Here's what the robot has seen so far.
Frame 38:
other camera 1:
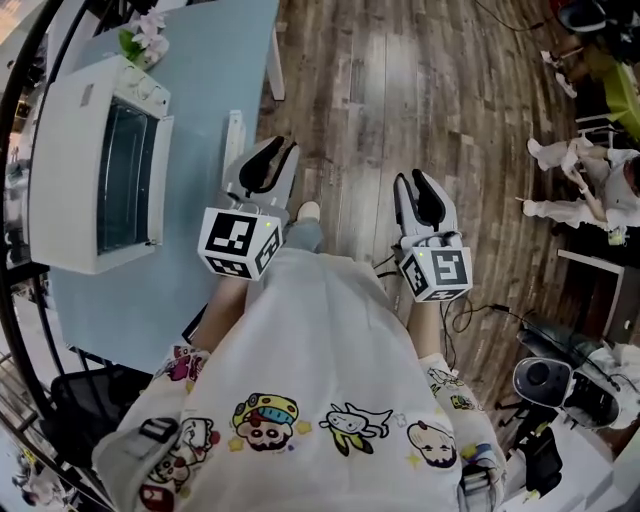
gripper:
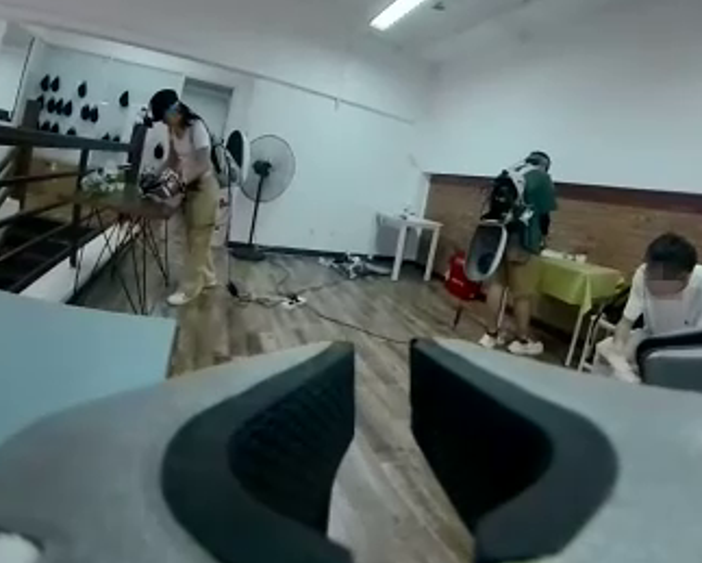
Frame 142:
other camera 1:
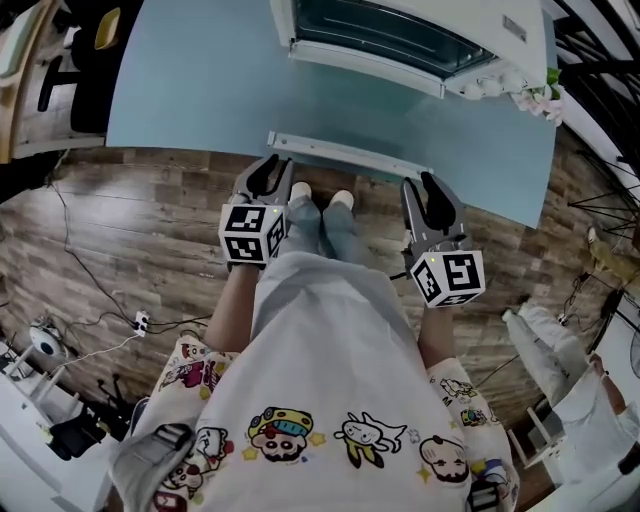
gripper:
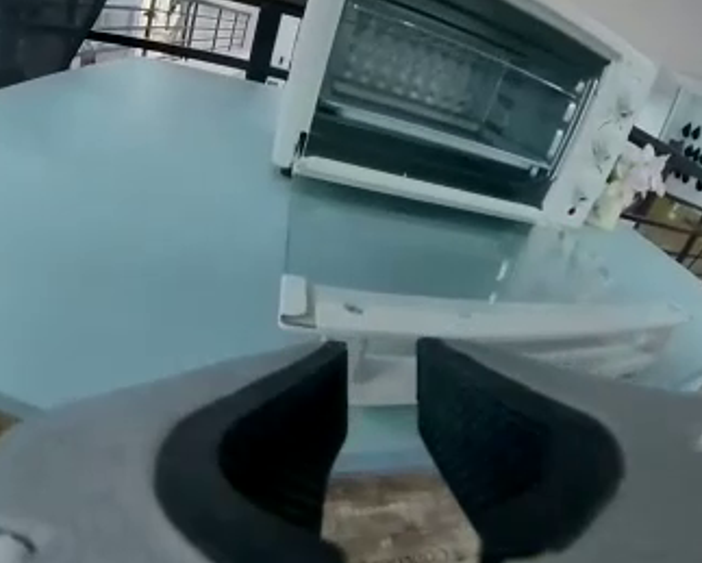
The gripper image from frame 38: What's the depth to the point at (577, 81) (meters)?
2.21 m

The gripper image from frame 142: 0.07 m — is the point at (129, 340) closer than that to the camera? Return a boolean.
False

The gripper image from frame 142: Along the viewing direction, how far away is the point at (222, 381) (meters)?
0.08 m

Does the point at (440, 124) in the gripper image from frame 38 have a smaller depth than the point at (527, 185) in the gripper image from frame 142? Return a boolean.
False

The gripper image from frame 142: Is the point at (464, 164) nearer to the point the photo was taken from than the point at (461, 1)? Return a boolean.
False

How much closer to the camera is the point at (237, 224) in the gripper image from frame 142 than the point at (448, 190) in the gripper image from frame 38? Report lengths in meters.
3.77 m

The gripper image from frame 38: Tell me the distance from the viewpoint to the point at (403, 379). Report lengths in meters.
1.95 m

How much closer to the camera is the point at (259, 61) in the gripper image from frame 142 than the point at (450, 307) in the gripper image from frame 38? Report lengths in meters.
2.54 m

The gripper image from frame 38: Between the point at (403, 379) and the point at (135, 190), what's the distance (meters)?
2.02 m

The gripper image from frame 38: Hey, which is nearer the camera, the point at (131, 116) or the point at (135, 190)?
The point at (135, 190)

